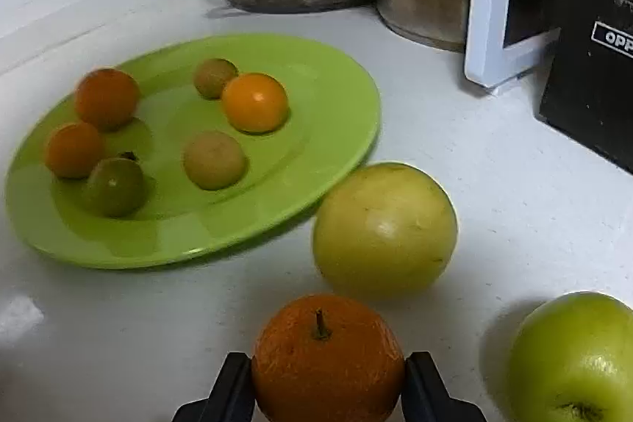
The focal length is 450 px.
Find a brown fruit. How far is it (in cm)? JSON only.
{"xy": [327, 361], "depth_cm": 10.2}
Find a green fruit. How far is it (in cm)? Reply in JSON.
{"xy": [584, 367], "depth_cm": 10.2}
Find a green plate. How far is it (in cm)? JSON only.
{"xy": [331, 126], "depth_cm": 22.8}
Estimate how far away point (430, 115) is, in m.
0.26
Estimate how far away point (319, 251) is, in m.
0.16
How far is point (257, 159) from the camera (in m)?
0.23
